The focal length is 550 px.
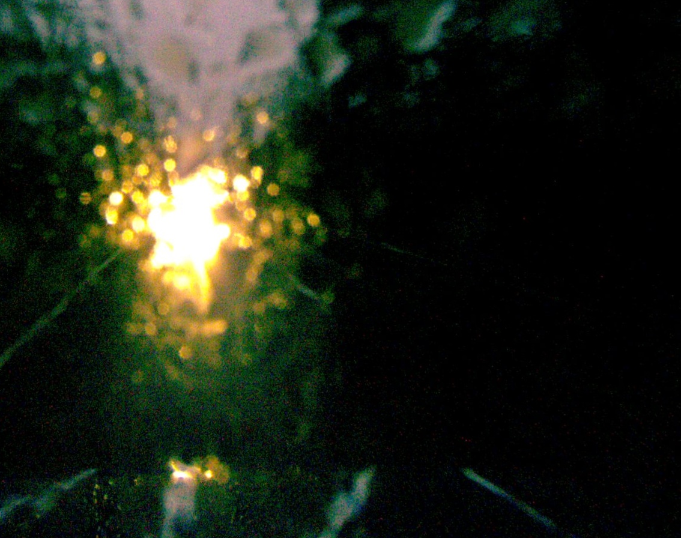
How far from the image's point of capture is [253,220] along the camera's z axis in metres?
24.7

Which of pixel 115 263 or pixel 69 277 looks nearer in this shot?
pixel 69 277

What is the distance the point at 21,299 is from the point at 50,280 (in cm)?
179

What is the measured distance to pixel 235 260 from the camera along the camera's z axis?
11845 mm

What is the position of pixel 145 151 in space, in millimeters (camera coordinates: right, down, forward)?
(-26382, -15989, 71416)

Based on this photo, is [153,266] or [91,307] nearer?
[91,307]

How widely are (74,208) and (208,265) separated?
29.4m

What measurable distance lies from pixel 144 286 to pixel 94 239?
9708 millimetres

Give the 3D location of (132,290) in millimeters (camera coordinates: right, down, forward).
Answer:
(-3200, 406, 8288)

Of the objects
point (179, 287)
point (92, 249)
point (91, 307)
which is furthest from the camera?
point (92, 249)

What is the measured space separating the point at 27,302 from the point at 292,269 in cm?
491

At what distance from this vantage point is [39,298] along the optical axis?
26.2 feet

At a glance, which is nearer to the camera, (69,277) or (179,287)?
(179,287)

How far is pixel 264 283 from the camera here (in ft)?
29.9

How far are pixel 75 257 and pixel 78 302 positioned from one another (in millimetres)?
6336

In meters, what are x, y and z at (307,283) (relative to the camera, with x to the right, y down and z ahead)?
(-0.54, 0.24, 9.41)

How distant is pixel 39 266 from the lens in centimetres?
1120

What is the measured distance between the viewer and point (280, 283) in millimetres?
9148

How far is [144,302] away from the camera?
7535mm

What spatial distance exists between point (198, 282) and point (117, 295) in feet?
4.81

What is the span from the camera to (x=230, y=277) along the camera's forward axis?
9.72 meters

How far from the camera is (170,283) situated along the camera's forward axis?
29.5 ft

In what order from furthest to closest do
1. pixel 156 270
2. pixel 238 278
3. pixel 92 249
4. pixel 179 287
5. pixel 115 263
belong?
pixel 92 249, pixel 115 263, pixel 156 270, pixel 238 278, pixel 179 287
